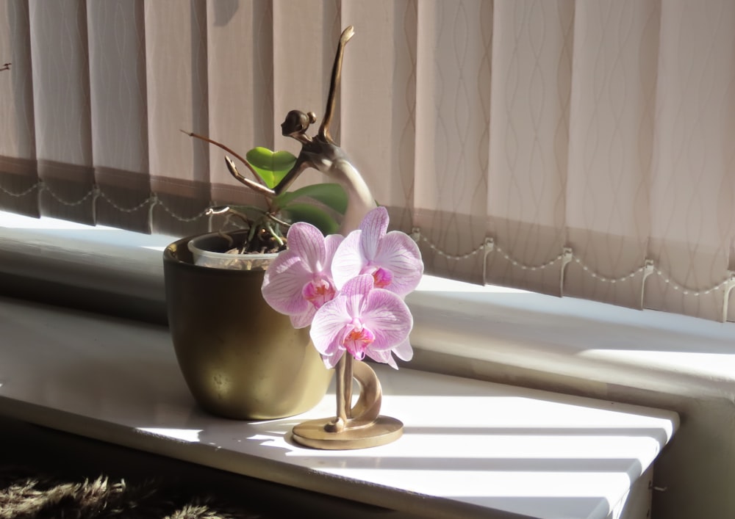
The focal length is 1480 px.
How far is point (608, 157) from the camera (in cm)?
137.6
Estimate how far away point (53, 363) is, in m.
1.558
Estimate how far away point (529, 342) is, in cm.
144.0
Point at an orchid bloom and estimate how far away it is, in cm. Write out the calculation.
Location: (302, 274)
Edge pixels: (292, 325), (316, 227)
Size in pixels = √((316 − 292)² + (325 − 227)²) = 101 px
Physical size ≈ 8.6 cm
Depth = focal length × physical size ÷ size in pixels = 1480 × 8.6 ÷ 101 = 126.0 cm
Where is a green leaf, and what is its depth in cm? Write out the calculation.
Location: (319, 194)
Edge pixels: (278, 197), (346, 197)
Size in pixels = 346 − 278 = 68 px
Physical size ≈ 6.3 cm
Depth = focal length × physical size ÷ size in pixels = 1480 × 6.3 ÷ 68 = 137.1 cm
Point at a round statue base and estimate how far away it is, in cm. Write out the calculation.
Location: (348, 434)
Edge pixels: (294, 437), (403, 431)
Size in pixels = √((403 − 294)² + (437 − 431)²) = 109 px
Physical size ≈ 9.7 cm
Depth = focal length × physical size ÷ size in pixels = 1480 × 9.7 ÷ 109 = 131.7 cm
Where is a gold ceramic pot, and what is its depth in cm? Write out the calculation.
Location: (238, 342)
Edge pixels: (163, 254), (300, 411)
Size in pixels = √((300 − 163)² + (411 − 254)²) = 208 px
Physical size ≈ 18.8 cm
Depth = focal length × physical size ÷ size in pixels = 1480 × 18.8 ÷ 208 = 133.8 cm
